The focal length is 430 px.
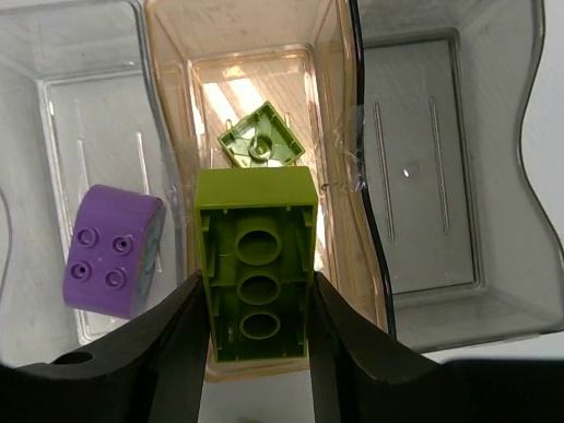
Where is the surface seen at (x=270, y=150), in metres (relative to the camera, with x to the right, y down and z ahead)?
(-0.006, -0.031, 0.222)

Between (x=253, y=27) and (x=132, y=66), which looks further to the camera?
(x=132, y=66)

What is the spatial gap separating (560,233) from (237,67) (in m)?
0.21

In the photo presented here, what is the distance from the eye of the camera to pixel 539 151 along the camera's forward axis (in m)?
0.25

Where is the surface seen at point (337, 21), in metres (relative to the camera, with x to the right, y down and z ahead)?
(0.023, -0.080, 0.184)

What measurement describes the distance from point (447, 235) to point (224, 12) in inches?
6.54

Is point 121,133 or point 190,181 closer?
point 190,181

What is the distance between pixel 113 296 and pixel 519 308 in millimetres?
195

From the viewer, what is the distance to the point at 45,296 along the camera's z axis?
0.773 feet

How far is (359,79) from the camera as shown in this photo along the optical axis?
0.18 meters

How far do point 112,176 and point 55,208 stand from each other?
0.04 metres

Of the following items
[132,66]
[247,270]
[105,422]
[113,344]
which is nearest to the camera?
[105,422]

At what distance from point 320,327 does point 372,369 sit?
0.118 ft

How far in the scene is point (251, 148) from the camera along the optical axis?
22.2 cm

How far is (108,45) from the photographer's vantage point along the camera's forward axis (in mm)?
207

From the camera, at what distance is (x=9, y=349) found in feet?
0.77

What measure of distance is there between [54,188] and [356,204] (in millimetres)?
165

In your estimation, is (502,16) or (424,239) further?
(424,239)

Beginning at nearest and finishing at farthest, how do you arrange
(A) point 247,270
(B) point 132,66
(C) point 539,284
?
(A) point 247,270
(C) point 539,284
(B) point 132,66

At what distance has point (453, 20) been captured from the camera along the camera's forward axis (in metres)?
0.23

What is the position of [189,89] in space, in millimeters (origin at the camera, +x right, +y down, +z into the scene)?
(-50, -66, 236)

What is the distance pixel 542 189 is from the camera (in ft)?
0.81

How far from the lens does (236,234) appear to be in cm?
11.5
